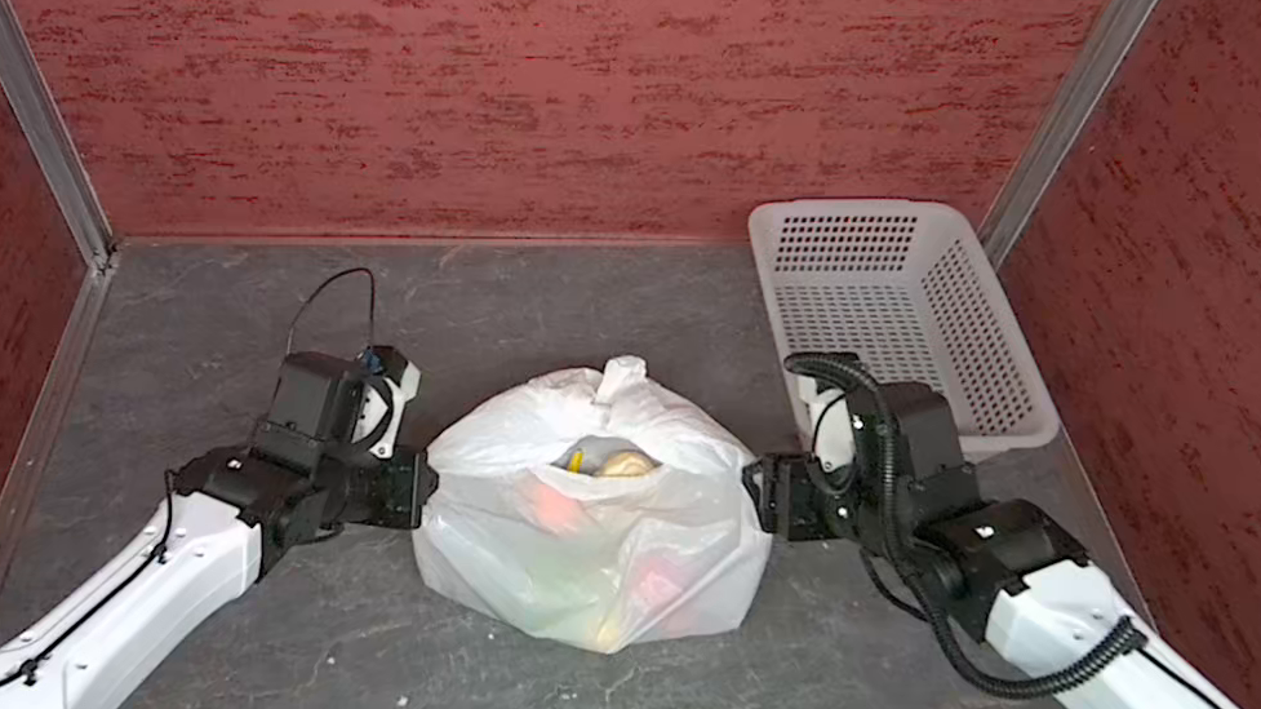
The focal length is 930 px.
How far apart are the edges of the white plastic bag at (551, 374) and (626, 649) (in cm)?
26.5
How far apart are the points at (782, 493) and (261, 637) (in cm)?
51.1
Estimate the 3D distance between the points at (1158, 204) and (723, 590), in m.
0.625
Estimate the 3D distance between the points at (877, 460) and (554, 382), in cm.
32.9
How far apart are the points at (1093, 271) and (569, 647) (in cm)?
74.9
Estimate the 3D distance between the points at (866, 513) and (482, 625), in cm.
39.7
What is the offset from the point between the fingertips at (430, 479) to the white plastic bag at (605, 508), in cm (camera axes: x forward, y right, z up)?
7.5, 16.9, -4.0
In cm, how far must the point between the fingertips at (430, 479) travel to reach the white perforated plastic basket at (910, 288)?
69.4
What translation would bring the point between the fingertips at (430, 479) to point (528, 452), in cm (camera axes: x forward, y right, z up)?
1.0, 9.0, 2.4
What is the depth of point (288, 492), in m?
0.602
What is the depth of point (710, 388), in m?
1.105
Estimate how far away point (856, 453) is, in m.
0.660
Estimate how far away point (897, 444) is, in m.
0.625
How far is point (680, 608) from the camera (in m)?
0.841
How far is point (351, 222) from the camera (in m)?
1.236
